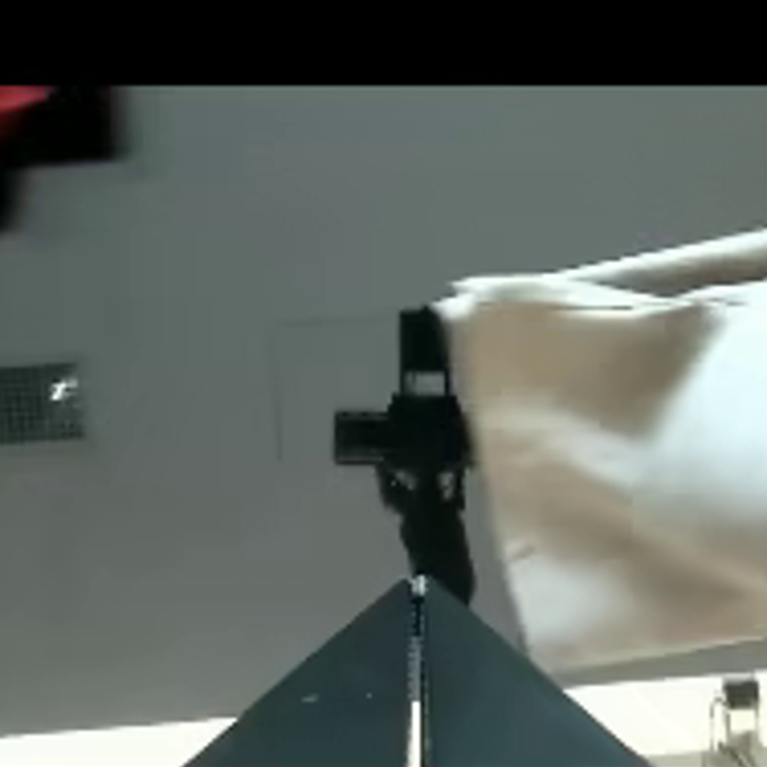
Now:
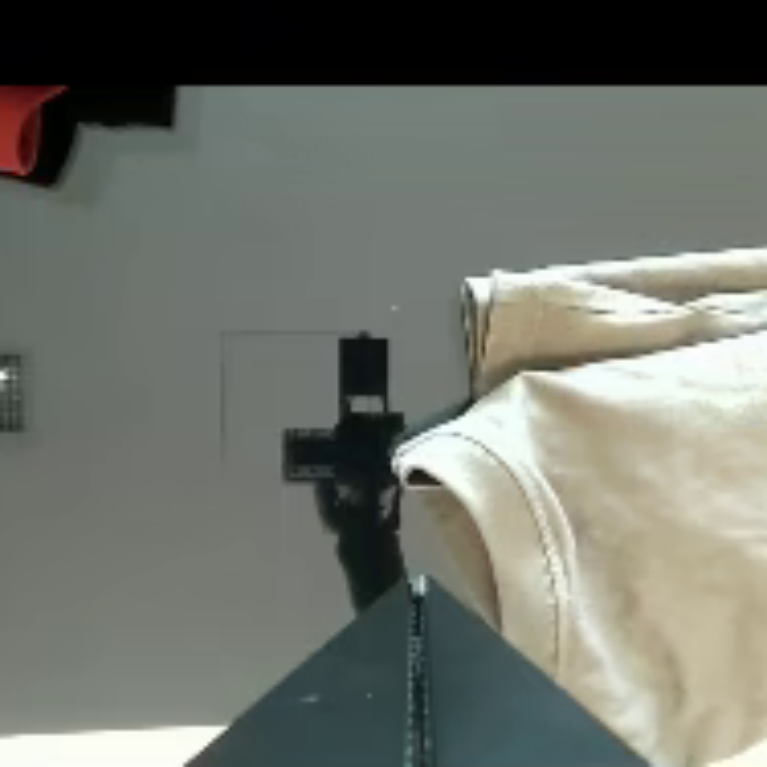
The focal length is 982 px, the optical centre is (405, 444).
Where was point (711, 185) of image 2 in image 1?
[691, 173]
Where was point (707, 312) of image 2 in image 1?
[693, 311]
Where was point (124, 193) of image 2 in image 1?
[80, 234]
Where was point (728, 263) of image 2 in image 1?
[713, 256]
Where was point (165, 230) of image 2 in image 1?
[124, 268]
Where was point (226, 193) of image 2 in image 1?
[182, 225]
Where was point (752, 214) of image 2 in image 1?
[738, 200]
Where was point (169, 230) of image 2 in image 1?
[128, 268]
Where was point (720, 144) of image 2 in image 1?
[697, 129]
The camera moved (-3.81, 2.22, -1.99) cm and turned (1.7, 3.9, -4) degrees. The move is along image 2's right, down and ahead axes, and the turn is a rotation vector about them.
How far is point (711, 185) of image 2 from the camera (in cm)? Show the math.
Match in image 1: (691, 173)
Lens distortion: small
With the camera's turn undone = (691, 173) rotated by (-1.7, -3.9, 4) degrees = (635, 226)
Disparity in x = 635 − 711 = -76 px
Pixels from centre = 635 − 405 = 230 px
Depth = (focal length × move right − pixels from centre × move ahead) / disparity = (982 × (-3.81) − 230 × (-1.99)) / (-76) = (-3741.42 − (-457.7)) / (-76) = -3283.72 / (-76) = 43.2 cm
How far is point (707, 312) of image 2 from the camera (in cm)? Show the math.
Match in image 1: (693, 311)
Lens distortion: small
With the camera's turn undone = (693, 311) rotated by (-1.7, -3.9, 4) degrees = (628, 360)
Disparity in x = 628 − 707 = -79 px
Pixels from centre = 628 − 405 = 223 px
Depth = (focal length × move right − pixels from centre × move ahead) / disparity = (982 × (-3.81) − 223 × (-1.99)) / (-79) = (-3741.42 − (-443.77)) / (-79) = -3297.65 / (-79) = 41.7 cm
